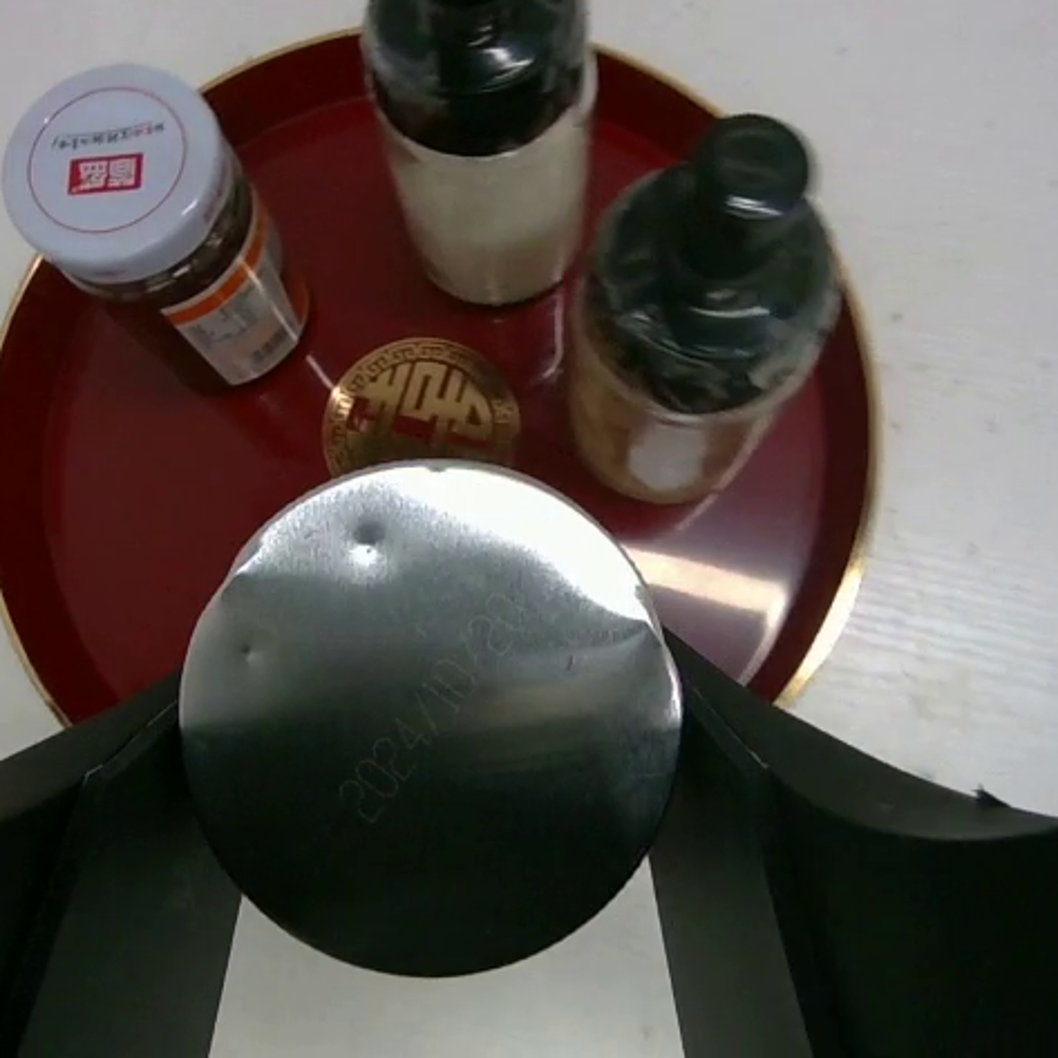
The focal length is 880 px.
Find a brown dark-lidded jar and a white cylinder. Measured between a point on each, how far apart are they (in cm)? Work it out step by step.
Brown dark-lidded jar: at (235, 294), depth ≈ 26.9 cm
White cylinder: at (432, 710), depth ≈ 9.6 cm
Offset in the image plane ≈ 11.5 cm
Depth offset = 26.9 − 9.6 = 17.3 cm
Total distance = √(offset in the image plane² + depth offset²) = √(11.5² + 17.3²) = 20.8 cm
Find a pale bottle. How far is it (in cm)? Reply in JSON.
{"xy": [479, 142], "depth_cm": 23.1}
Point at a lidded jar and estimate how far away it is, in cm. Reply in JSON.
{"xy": [128, 197], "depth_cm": 23.3}
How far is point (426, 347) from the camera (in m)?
0.321
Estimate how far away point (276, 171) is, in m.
0.342
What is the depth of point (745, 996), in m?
0.083
